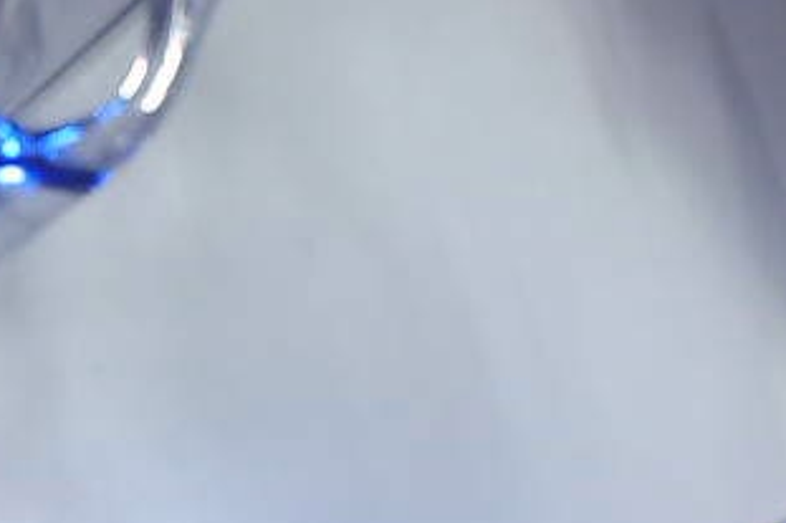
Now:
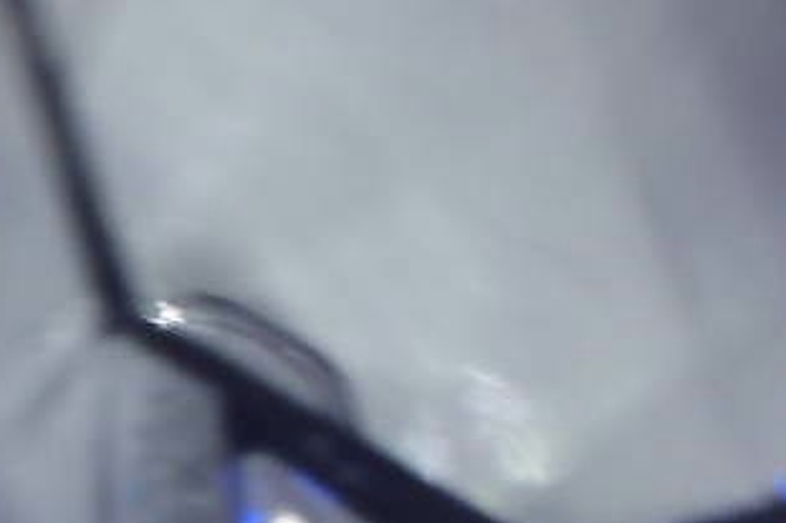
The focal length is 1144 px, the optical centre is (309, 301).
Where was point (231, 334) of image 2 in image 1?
out of view
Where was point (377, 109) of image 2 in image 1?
out of view
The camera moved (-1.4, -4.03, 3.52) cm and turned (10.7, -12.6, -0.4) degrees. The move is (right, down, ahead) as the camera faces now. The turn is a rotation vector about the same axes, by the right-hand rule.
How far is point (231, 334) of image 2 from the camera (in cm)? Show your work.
Same point in image 1: out of view, so can't triangulate
Depth by eye ≈ 19.1 cm
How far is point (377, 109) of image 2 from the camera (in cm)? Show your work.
Same point in image 1: out of view, so can't triangulate
Depth by eye ≈ 22.4 cm
